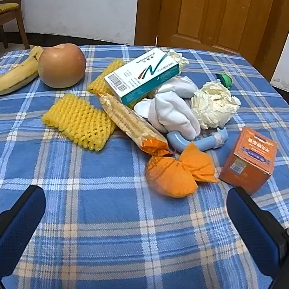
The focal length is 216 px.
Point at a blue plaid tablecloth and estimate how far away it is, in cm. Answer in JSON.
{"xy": [105, 230], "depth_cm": 16.6}
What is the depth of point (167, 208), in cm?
18.6
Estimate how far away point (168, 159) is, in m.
0.197
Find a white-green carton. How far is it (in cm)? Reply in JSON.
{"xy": [144, 77], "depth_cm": 26.4}
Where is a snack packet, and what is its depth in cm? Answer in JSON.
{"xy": [131, 123], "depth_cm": 21.7}
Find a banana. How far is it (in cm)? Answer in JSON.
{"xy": [12, 79], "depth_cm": 27.8}
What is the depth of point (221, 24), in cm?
133.4
